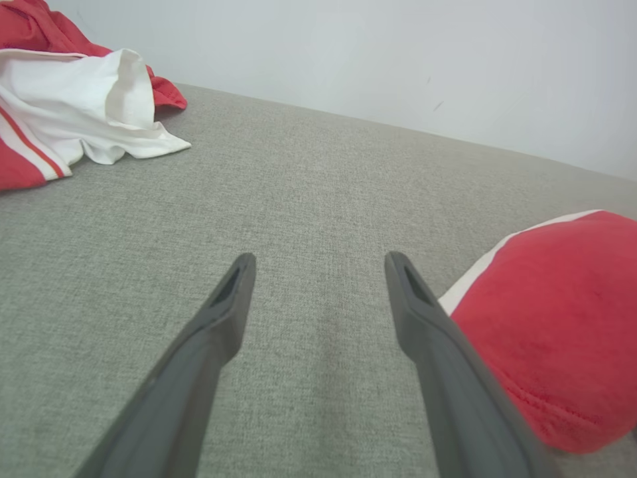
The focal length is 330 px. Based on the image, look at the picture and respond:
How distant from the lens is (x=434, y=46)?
20.05 inches

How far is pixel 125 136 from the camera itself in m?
0.216

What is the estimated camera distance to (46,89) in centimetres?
19.0

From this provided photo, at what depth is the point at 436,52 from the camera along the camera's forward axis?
51.4 centimetres

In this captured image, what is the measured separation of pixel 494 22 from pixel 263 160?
1.549 feet

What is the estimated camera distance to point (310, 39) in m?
0.505

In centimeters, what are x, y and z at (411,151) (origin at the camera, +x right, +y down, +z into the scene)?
(9.6, -9.1, 33.6)

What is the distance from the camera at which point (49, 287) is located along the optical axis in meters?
0.147

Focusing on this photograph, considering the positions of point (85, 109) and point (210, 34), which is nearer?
point (85, 109)

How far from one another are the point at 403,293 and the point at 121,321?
129 mm

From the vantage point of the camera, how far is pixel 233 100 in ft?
1.208

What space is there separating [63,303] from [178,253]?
2.24 inches

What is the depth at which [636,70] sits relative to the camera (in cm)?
51.9

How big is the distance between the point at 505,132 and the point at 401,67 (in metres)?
0.232

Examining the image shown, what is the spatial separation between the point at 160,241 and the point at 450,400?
16.6 cm

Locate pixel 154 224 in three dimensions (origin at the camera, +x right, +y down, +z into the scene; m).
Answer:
(-0.097, -0.009, 0.186)

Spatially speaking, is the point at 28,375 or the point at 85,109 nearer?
the point at 28,375

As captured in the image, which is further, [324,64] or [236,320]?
[324,64]

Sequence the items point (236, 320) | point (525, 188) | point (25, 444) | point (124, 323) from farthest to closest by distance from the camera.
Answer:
1. point (525, 188)
2. point (124, 323)
3. point (25, 444)
4. point (236, 320)

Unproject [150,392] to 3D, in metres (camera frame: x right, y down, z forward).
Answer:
(-0.033, 0.030, 0.060)

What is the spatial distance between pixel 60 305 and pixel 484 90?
0.637 metres

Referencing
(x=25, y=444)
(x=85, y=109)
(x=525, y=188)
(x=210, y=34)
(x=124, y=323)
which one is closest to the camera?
(x=25, y=444)

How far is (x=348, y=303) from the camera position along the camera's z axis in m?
0.171
